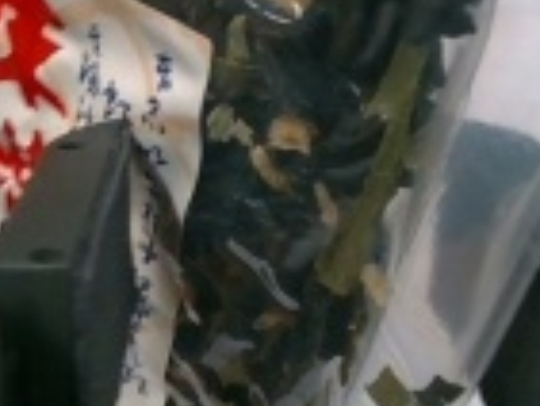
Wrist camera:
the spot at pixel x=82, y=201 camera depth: 0.08m.
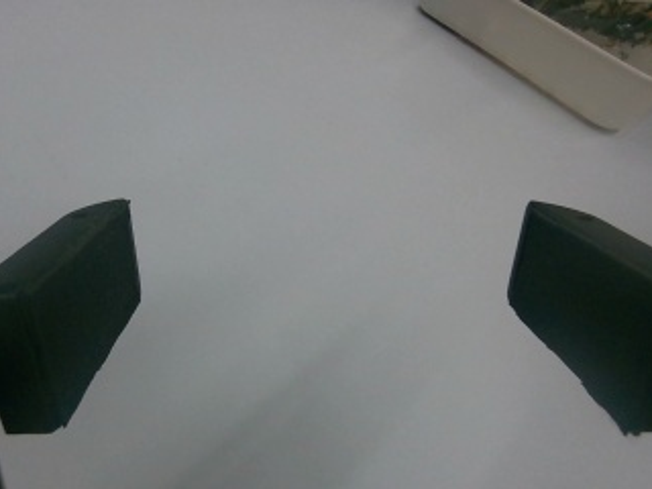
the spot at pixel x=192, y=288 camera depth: 0.19m.
